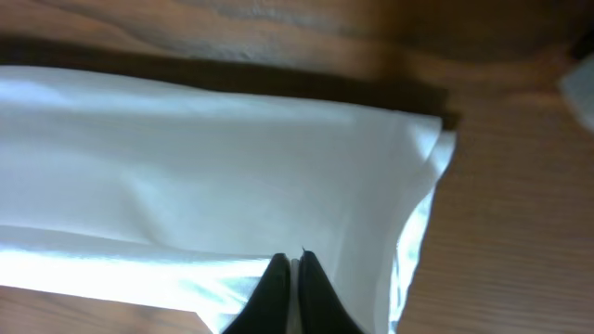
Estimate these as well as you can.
**Question:** From where this photo was taken, how far away is the point at (536, 249)? No need to be exact.
**Answer:** Approx. 163 millimetres

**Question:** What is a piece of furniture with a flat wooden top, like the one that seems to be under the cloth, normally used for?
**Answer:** It is normally used for holding things up at a handy height, such as while eating or working.

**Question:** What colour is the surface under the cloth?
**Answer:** The surface is dark brown.

**Question:** So how far is the spot at (233, 158) from the point at (536, 249)? No need to be exact.
**Answer:** Approx. 171 millimetres

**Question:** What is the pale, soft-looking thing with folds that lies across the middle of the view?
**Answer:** It looks like a piece of folded cloth, possibly a garment.

**Question:** Depth estimate for the point at (489, 135), please. No need to be exact.
**Answer:** Approx. 133 millimetres

